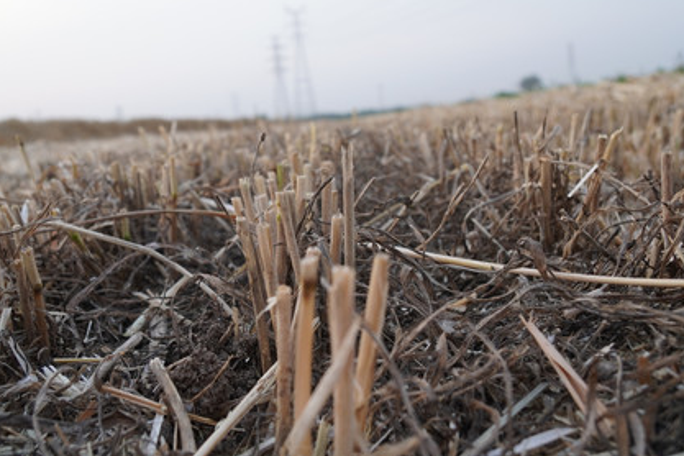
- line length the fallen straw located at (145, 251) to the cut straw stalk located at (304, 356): 22.8 cm
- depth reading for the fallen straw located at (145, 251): 49.6 cm
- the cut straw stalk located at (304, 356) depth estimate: 31.1 cm
